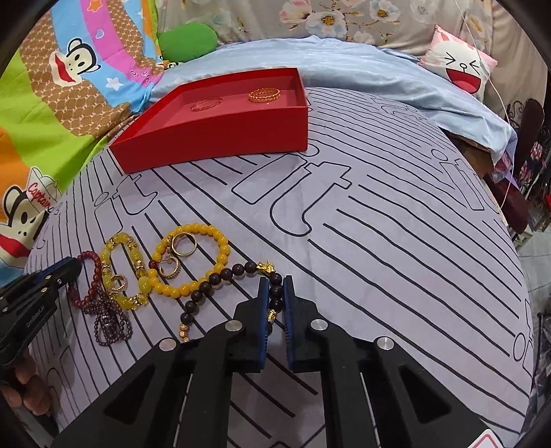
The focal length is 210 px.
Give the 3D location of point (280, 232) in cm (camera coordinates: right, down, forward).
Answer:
(0.3, 0.0, 15.4)

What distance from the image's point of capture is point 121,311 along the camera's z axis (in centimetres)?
11.6

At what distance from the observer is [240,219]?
164 mm

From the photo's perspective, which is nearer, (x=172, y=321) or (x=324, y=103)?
(x=172, y=321)

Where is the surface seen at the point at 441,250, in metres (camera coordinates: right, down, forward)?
(0.129, 0.014, 0.130)

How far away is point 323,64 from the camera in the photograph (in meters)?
0.39

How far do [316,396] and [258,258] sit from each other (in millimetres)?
96

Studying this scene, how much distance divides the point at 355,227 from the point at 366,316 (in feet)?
0.22

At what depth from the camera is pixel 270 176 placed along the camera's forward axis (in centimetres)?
19.1

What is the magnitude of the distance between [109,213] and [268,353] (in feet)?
0.73

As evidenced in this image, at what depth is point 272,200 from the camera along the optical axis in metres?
0.17

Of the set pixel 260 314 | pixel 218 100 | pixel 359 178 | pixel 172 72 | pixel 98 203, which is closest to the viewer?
pixel 260 314

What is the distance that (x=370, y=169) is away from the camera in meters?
0.19

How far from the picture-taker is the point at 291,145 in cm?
20.1

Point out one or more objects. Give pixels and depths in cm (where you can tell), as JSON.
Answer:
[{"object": "dark brown bead bracelet", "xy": [220, 279]}, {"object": "red cardboard tray", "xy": [220, 134], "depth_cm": 19.2}]

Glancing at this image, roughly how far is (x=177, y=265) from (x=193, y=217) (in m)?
0.05

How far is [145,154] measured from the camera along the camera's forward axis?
0.673 ft

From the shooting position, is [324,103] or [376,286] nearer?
[376,286]
